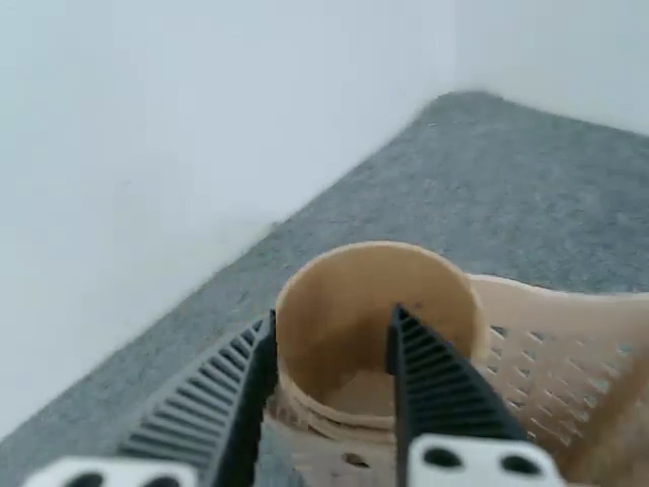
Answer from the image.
Comparing point [242, 338] and point [28, 174], the more distant object is point [28, 174].
Going straight from point [521, 344] to point [388, 169] covers 33.7 cm.
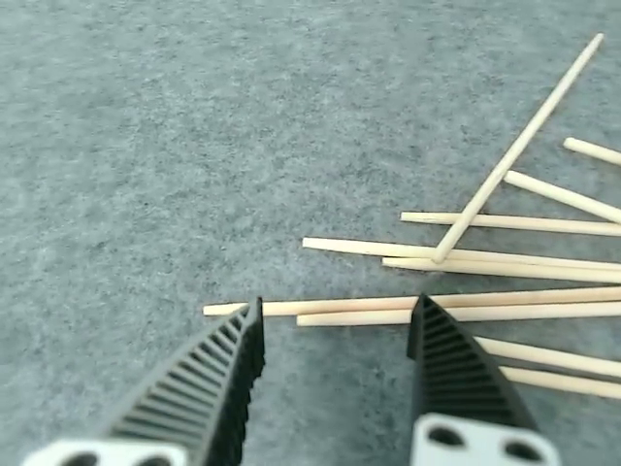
Comparing point [311, 65] and point [493, 232], the more distant object is point [311, 65].
Going straight from point [617, 204] to point [493, 232] covers 6.2 cm.
